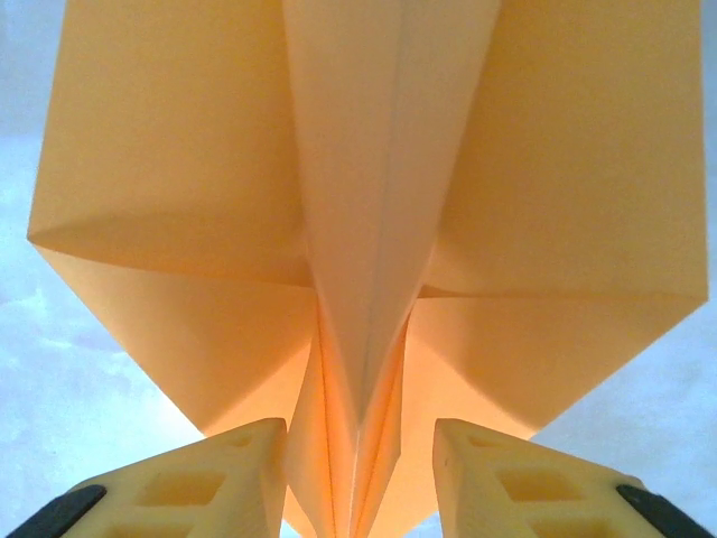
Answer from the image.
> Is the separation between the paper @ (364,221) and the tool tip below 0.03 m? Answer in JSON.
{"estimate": false}
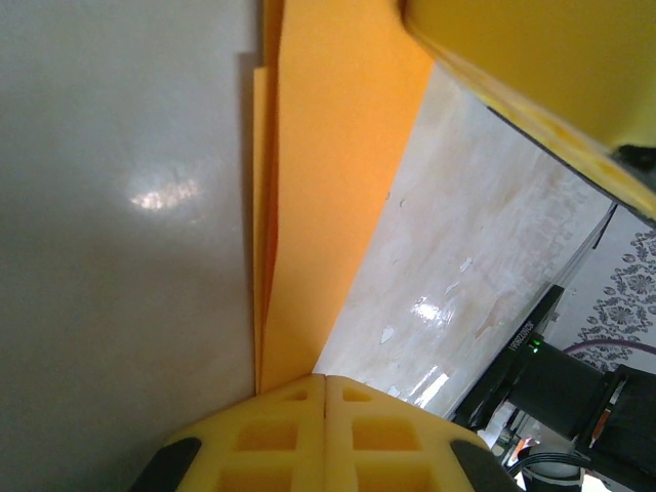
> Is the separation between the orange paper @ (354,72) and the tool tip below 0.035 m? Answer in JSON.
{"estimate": false}
